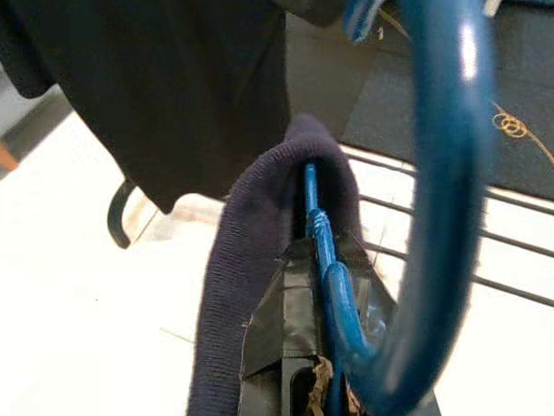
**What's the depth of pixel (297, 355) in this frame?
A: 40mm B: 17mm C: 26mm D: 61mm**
D

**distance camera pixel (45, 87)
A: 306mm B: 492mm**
B

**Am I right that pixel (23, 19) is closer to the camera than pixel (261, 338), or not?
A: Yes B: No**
B

